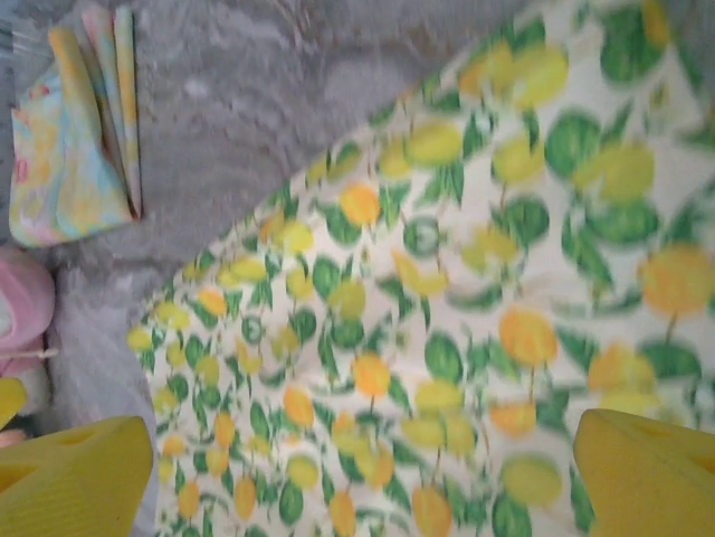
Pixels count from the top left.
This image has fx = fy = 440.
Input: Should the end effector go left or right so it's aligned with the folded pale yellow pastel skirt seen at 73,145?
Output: That's left.
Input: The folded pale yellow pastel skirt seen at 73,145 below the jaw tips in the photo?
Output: No.
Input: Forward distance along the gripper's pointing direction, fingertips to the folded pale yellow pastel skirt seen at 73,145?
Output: 0.331 m.
